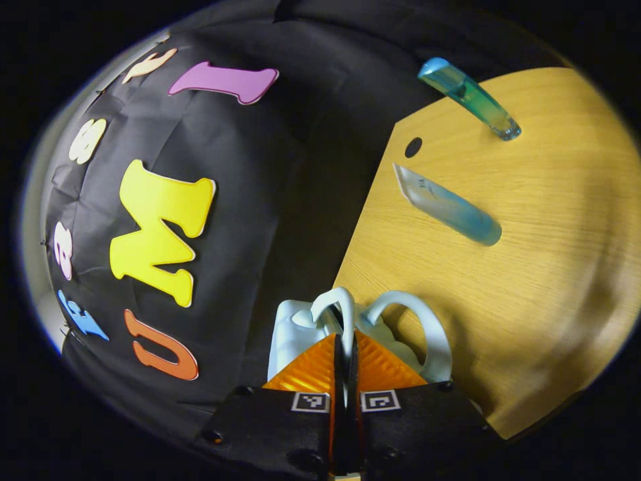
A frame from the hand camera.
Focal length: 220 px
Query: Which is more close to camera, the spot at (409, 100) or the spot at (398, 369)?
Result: spot at (398, 369)
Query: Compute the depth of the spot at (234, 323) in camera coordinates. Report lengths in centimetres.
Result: 46.7
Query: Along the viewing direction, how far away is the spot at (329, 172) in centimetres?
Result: 45.7
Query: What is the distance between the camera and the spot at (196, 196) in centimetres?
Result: 40.7
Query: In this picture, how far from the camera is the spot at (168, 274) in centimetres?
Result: 42.1
